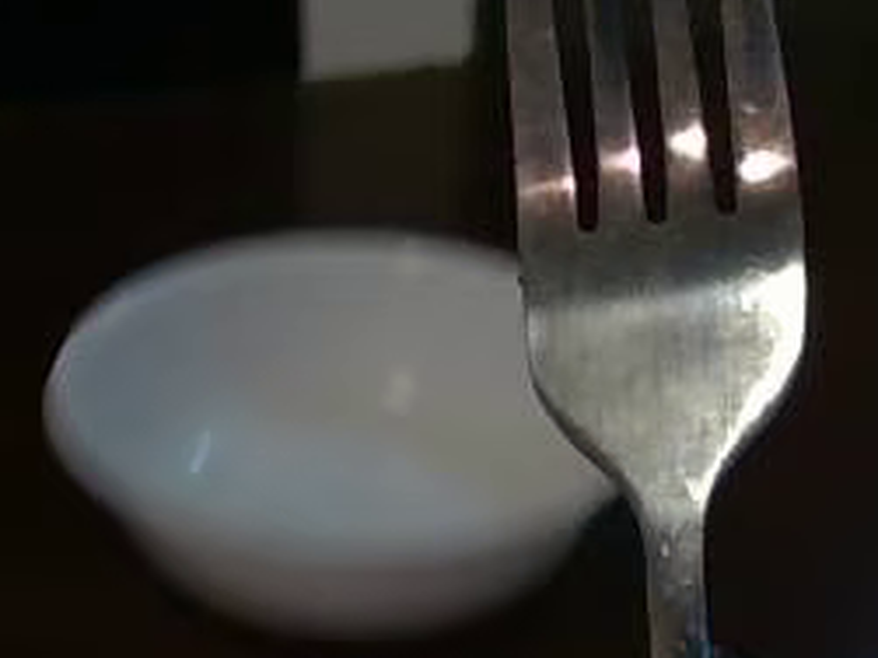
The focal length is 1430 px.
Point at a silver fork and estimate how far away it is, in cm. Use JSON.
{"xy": [666, 320], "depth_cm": 12.0}
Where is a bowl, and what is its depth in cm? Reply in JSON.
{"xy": [302, 414], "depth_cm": 38.4}
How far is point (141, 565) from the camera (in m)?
0.336
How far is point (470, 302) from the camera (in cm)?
39.1
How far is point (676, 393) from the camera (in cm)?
11.7
